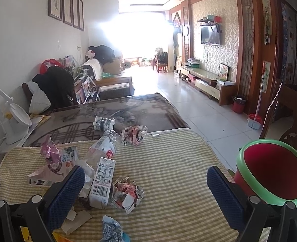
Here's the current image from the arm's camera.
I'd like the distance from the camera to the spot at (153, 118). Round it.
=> 62 centimeters
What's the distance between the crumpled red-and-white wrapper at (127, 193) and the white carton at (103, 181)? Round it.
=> 7 centimeters
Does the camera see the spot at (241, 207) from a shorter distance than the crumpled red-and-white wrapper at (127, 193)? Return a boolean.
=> true
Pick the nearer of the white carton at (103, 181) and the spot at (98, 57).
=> the white carton at (103, 181)
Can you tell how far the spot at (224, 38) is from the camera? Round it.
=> 244 centimeters
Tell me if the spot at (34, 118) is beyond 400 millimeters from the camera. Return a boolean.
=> true
